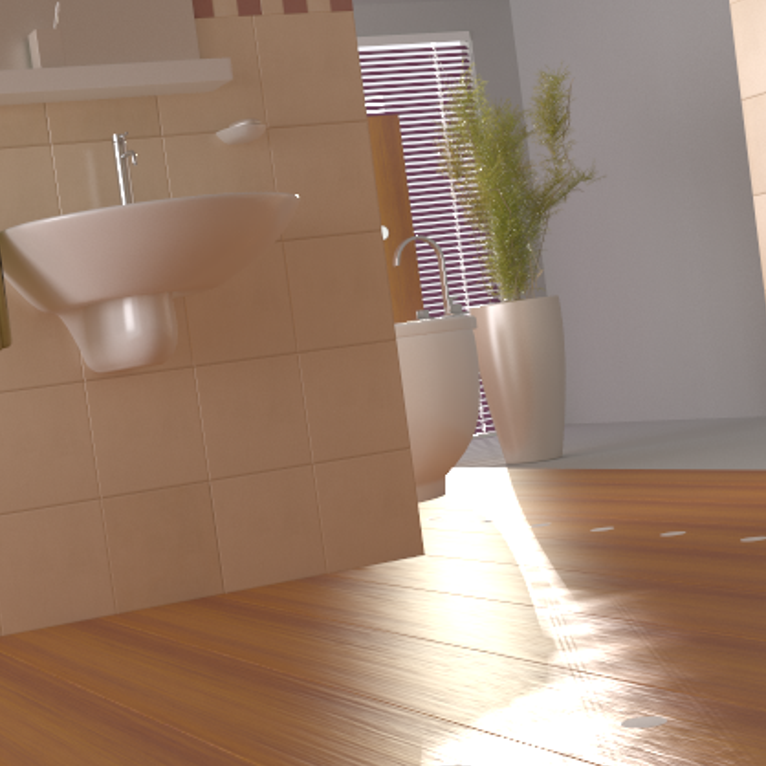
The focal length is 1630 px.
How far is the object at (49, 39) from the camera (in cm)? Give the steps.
Edges: (58, 2), (59, 66)
Physical span ≈ 14.0 cm
Apparent span = √((59 - 58)² + (66 - 2)²) = 64 px
Depth = focal length × physical span / apparent span = 1630 × 14.0 / 64 = 356.6 cm
